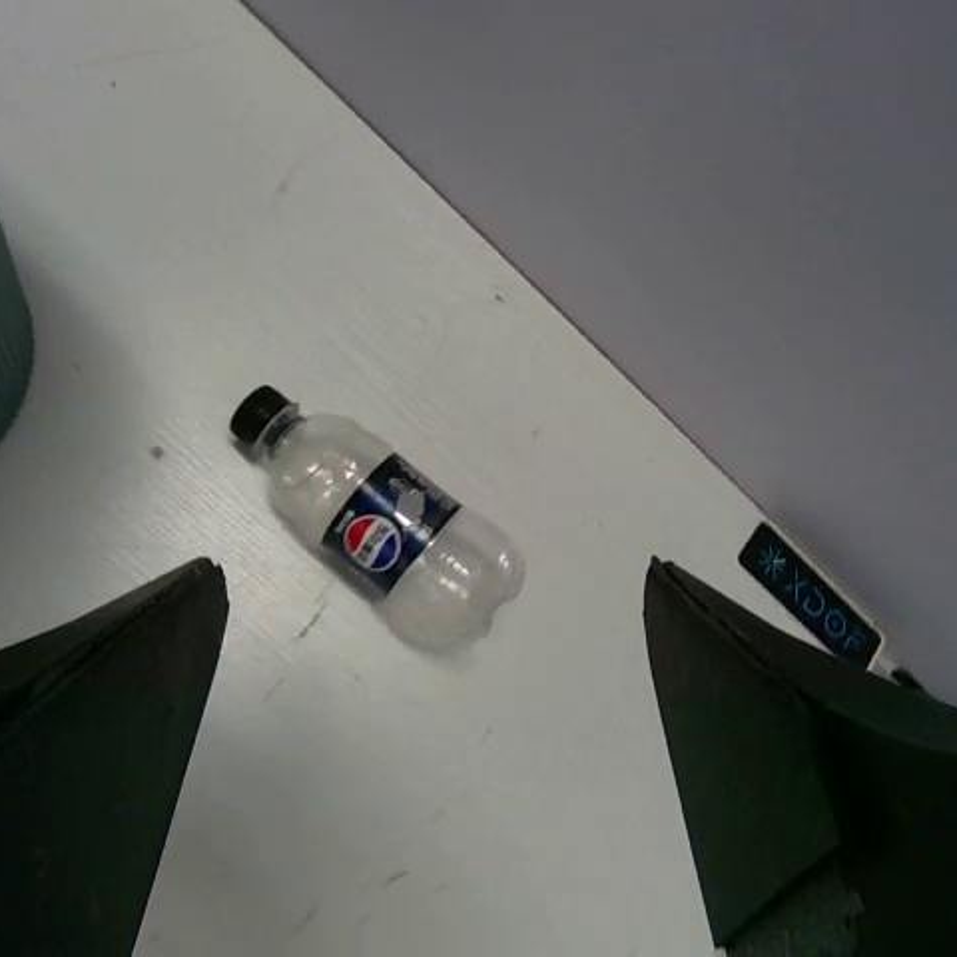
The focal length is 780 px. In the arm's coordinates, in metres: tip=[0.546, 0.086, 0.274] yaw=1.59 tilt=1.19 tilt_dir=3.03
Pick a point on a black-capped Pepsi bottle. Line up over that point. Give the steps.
Black-capped Pepsi bottle: at (437, 567)
Going straight down, the gripper lands at: (296, 657)
Error right in the picture ≈ 0.055 m
Error up in the picture ≈ 0.039 m
Picture right, in the arm's axes = (cos(yaw), sin(yaw)) = (cos(1.59), sin(1.59)) = (-0.019, 1.000)
Picture up, in the arm's axes = (-sin(yaw), cos(yaw)) = (-1.000, -0.019)
Move = error right · picture right + error up · picture up = 0.055 · (-0.019, 1.000) + 0.039 · (-1.000, -0.019) = (-0.040, 0.054) m
Target = tip + move = (0.546, 0.086) + (-0.040, 0.054) = (0.506, 0.140) m
Length of the move = √((-0.040)² + 0.054²) = 0.067 m
Lined up before the move (within 0.02 m)? 0.067 ≥ 0.02, so no
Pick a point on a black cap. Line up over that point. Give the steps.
Black cap: at (264, 403)
Going straight down, the gripper lands at: (296, 657)
Error right in the picture ≈ -0.026 m
Error up in the picture ≈ 0.114 m
Picture right, in the arm's axes = (cos(yaw), sin(yaw)) = (cos(1.59), sin(1.59)) = (-0.019, 1.000)
Picture up, in the arm's axes = (-sin(yaw), cos(yaw)) = (-1.000, -0.019)
Move = error right · picture right + error up · picture up = -0.026 · (-0.019, 1.000) + 0.114 · (-1.000, -0.019) = (-0.114, -0.028) m
Target = tip + move = (0.546, 0.086) + (-0.114, -0.028) = (0.432, 0.058) m
Length of the move = √((-0.114)² + (-0.028)²) = 0.117 m
Lined up before the move (within 0.02 m)? 0.117 ≥ 0.02, so no
